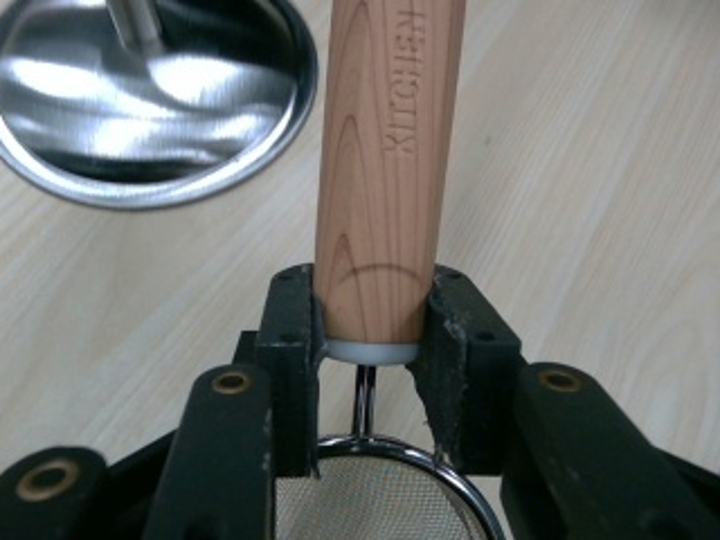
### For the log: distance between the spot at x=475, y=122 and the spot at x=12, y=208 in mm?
196

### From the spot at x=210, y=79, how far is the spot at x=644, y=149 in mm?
197

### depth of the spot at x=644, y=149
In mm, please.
231

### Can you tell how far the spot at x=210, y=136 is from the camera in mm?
197

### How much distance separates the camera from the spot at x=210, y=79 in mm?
202

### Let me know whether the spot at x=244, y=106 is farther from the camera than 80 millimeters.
yes

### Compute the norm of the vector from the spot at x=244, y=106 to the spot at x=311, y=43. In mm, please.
48

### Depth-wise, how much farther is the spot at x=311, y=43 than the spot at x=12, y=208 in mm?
43

